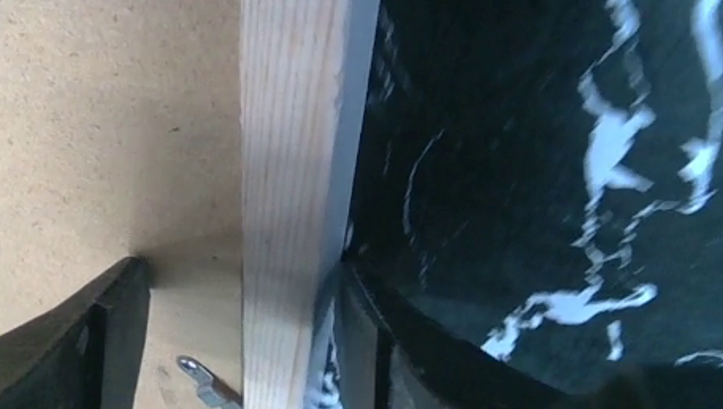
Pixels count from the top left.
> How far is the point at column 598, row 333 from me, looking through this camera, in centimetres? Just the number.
14.6
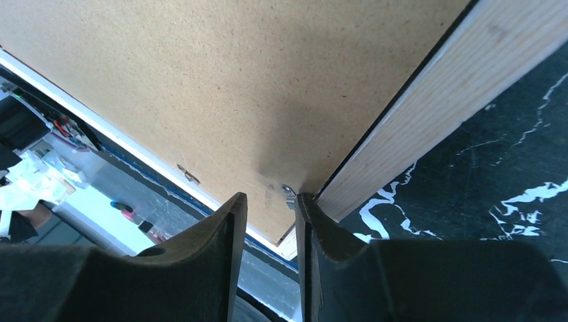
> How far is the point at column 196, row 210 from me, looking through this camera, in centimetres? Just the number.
36.7
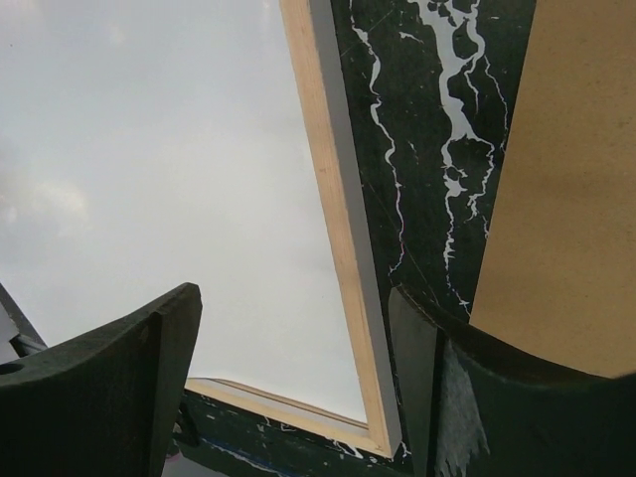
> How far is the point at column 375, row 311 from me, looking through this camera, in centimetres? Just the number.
26.5
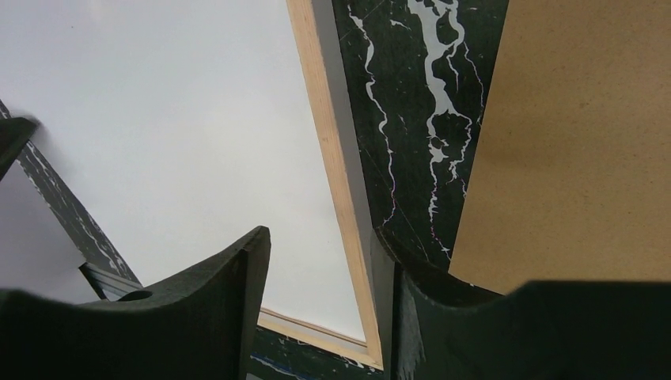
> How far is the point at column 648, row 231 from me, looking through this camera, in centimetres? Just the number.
16.1
